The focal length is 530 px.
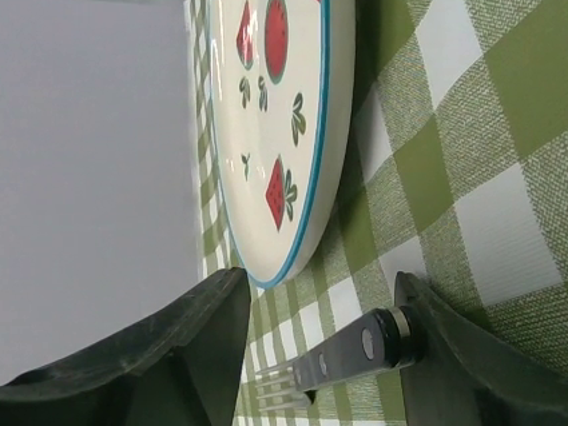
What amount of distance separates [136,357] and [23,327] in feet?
1.453

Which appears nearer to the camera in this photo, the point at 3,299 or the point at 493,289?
the point at 493,289

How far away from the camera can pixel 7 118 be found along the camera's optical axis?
1.745ft

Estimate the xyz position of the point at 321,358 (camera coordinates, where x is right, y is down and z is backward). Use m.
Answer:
(0.013, 0.049, -0.176)

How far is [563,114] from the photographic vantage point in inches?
3.47

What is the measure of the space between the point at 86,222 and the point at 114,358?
1.515 ft

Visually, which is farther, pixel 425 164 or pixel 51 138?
pixel 51 138

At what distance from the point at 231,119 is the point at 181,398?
0.254 metres

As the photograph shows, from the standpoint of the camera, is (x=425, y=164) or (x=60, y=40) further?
(x=60, y=40)

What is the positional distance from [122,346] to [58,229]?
0.456 metres

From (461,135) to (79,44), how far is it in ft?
1.813

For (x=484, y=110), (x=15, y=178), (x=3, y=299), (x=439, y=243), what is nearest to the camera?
(x=484, y=110)

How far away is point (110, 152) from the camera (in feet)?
1.795

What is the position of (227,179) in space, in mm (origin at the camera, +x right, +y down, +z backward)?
(-33, -20, -321)

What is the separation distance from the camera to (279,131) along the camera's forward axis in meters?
0.241

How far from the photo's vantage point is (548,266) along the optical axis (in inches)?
3.69

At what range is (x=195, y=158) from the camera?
1.859 ft

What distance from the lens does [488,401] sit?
5.8 centimetres

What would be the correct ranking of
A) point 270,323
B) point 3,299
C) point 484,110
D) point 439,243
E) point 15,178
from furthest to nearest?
point 15,178, point 3,299, point 270,323, point 439,243, point 484,110

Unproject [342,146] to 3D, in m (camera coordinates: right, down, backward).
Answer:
(0.018, -0.020, -0.159)

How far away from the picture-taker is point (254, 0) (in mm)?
272

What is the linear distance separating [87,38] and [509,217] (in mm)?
577

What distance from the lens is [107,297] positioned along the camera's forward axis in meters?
0.498
